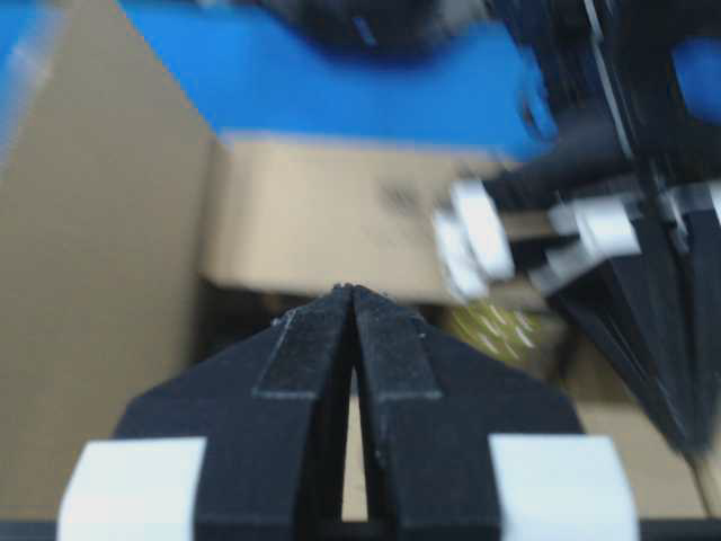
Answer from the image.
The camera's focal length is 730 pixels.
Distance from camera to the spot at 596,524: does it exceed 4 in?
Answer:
Nope
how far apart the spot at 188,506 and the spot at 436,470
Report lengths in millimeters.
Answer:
27 mm
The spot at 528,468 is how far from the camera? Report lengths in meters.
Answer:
0.080 m
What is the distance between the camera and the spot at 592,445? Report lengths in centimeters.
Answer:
8.2 cm
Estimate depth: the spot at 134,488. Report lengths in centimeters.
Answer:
7.9 cm
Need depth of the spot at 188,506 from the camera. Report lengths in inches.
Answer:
3.1 in
